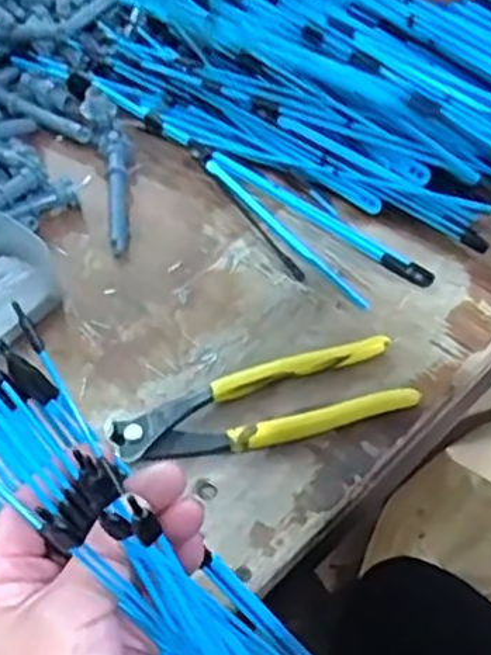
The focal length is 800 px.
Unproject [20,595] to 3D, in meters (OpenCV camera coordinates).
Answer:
(-0.077, 0.091, 0.265)

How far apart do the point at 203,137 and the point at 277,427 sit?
0.241m

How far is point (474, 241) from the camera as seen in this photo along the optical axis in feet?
1.636

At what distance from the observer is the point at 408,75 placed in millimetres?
523

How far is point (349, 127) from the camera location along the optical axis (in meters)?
0.534

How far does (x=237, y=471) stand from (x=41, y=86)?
345 millimetres

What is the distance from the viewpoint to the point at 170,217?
53.9 centimetres

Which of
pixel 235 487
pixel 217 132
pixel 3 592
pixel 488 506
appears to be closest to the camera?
pixel 3 592

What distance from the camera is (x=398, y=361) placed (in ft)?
1.510

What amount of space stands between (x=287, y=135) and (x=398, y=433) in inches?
8.88

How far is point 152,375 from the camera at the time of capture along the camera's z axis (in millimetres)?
458

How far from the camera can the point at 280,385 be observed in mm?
443

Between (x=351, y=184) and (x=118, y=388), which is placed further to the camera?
(x=351, y=184)

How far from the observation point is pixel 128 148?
573 millimetres

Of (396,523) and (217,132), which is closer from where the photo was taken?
(217,132)

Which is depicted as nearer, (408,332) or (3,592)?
(3,592)

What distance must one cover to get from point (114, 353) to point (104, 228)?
107 millimetres

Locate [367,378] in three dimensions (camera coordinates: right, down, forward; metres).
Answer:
(0.070, 0.030, 0.453)

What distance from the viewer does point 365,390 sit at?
447 millimetres

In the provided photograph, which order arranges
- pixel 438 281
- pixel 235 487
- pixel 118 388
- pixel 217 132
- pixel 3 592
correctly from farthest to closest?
pixel 217 132
pixel 438 281
pixel 118 388
pixel 235 487
pixel 3 592

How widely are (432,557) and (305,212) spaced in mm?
385

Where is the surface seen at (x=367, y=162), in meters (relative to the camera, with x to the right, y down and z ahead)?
(0.079, -0.104, 0.532)

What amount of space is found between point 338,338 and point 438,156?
13.5cm
